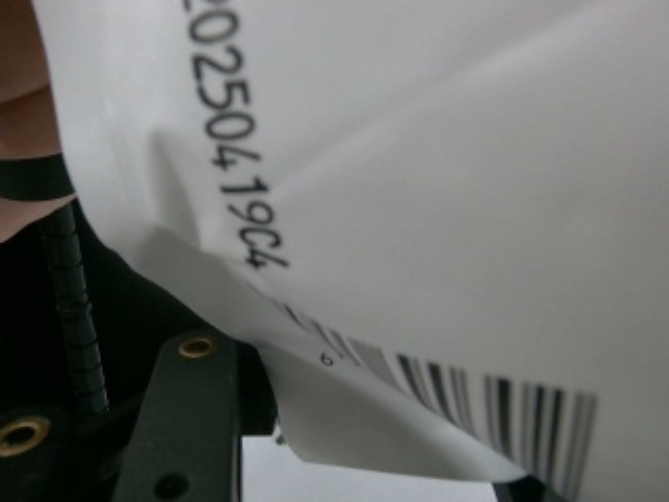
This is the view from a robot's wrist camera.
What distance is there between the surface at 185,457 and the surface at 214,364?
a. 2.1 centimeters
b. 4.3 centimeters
a. 2.1 centimeters

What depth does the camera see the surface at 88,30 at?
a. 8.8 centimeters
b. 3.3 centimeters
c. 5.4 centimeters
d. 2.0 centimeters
c. 5.4 centimeters

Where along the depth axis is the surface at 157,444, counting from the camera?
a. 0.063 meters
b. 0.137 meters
a. 0.063 meters

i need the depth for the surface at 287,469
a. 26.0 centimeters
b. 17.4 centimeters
a. 26.0 centimeters

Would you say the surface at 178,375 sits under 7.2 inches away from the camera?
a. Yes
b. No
a. Yes

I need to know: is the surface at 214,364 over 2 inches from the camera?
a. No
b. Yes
b. Yes

